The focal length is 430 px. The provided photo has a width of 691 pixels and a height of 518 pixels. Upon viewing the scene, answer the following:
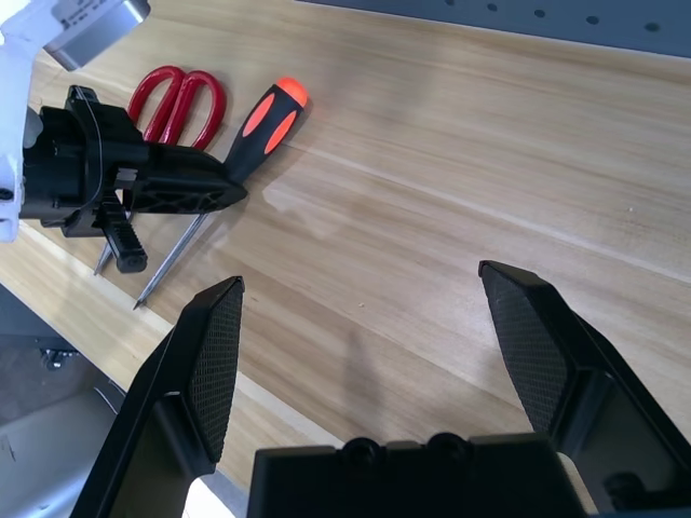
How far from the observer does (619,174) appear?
202 millimetres

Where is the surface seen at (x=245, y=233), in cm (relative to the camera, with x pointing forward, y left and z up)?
(26.8, 5.9, 1.6)

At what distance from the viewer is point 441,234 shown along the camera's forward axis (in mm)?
225

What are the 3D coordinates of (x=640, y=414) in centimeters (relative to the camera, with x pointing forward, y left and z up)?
(6.8, -4.9, -2.5)

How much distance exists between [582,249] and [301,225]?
0.15 meters

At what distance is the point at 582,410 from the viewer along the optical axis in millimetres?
80

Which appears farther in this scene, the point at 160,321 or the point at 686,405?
the point at 160,321

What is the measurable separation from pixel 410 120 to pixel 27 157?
0.626ft

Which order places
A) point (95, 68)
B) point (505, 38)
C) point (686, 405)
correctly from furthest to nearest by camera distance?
point (95, 68) > point (505, 38) > point (686, 405)

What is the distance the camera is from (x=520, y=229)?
0.21 m

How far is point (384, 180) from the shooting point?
243mm

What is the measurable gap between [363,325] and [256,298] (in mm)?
68

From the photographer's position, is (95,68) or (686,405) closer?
(686,405)

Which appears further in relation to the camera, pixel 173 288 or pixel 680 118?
pixel 173 288

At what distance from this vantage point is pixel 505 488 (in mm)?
59

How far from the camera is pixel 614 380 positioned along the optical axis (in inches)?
2.92

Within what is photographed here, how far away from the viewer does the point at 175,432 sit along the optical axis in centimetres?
8.2

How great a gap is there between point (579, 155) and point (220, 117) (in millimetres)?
224

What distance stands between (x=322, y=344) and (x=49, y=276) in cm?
22.7

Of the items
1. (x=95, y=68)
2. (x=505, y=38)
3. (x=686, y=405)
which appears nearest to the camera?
(x=686, y=405)

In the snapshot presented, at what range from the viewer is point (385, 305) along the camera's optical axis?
0.23m

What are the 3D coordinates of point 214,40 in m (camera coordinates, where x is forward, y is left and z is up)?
(0.318, 0.095, 0.165)

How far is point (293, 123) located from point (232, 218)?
0.07 meters
